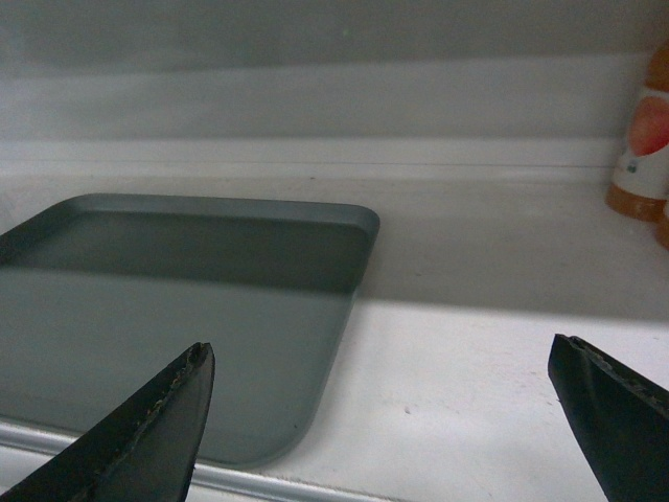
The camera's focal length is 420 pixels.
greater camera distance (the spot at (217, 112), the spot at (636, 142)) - The spot at (217, 112).
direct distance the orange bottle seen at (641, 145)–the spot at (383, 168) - 242 millimetres.
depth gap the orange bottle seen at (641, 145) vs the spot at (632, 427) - 268 millimetres.
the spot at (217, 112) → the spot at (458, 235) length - 308 millimetres.
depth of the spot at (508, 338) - 265 millimetres.
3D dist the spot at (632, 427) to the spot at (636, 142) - 358 millimetres.
